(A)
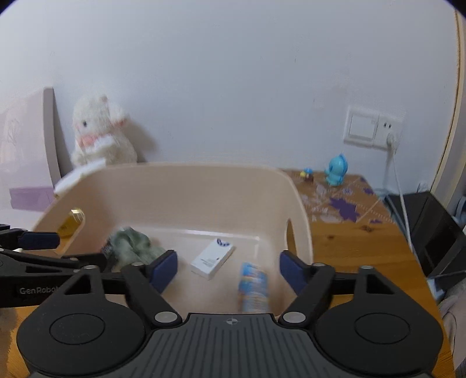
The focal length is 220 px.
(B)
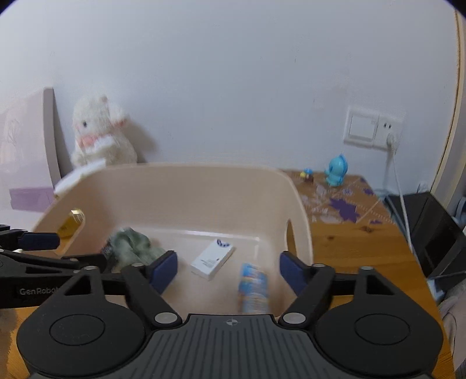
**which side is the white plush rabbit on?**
left

